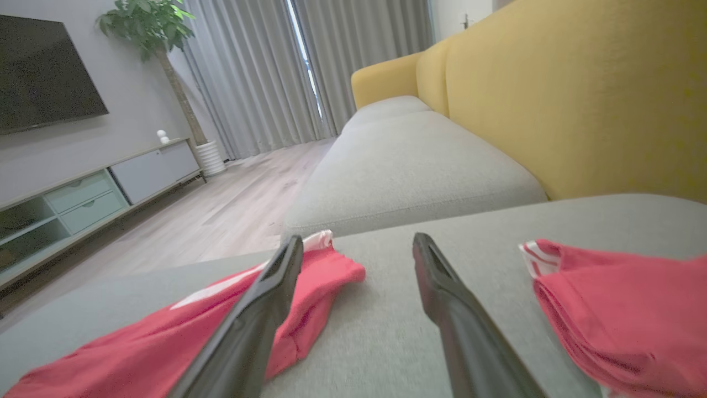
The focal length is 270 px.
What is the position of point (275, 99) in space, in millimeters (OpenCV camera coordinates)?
(-997, -1534, 3424)

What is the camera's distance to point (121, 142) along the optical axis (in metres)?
2.352

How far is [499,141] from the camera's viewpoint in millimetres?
754

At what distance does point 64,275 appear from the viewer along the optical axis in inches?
62.17

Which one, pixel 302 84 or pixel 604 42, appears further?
pixel 302 84

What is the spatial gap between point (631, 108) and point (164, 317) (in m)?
0.649

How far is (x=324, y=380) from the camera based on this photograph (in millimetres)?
199

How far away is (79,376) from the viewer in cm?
19.2

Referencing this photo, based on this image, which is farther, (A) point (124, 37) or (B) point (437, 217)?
(A) point (124, 37)

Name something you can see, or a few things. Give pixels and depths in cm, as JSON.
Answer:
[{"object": "garment", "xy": [165, 332], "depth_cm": 23.1}]

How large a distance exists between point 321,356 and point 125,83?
3.379m

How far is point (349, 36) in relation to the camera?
3.034 metres

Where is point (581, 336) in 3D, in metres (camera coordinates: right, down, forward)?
(0.134, 0.068, 0.156)

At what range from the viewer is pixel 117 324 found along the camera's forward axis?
32.8 centimetres

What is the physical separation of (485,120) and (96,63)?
3.132 meters

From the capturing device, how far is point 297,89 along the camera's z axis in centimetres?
335.0

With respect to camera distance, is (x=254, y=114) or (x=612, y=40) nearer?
(x=612, y=40)

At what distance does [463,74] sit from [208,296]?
3.721 feet
